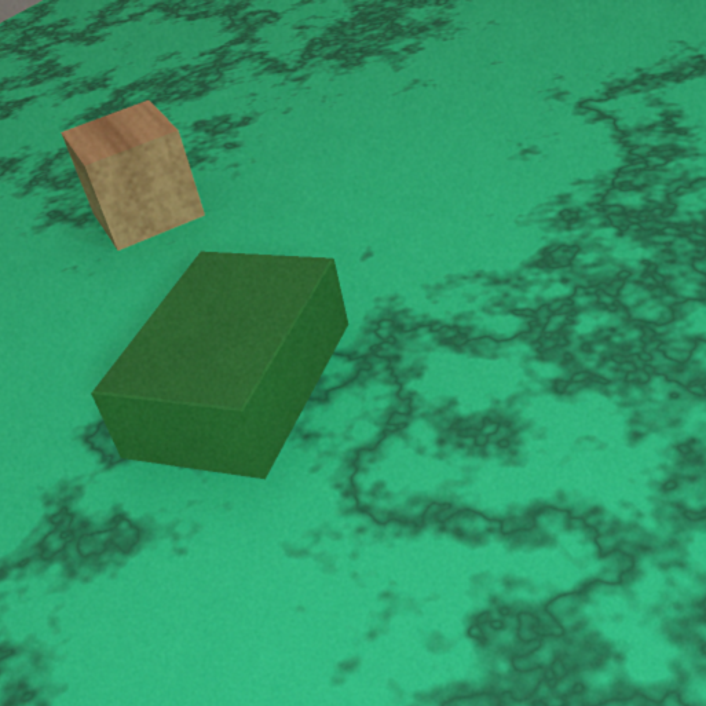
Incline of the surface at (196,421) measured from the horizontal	90°
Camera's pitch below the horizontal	38°
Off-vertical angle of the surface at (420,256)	90°
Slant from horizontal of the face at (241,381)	0°
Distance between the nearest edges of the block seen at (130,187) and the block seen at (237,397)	7 centimetres
